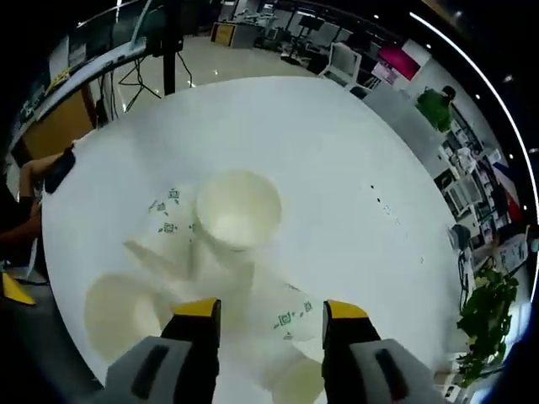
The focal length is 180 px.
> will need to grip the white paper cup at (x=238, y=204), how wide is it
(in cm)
7.3 centimetres
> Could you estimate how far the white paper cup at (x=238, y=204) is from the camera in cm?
14.7 centimetres
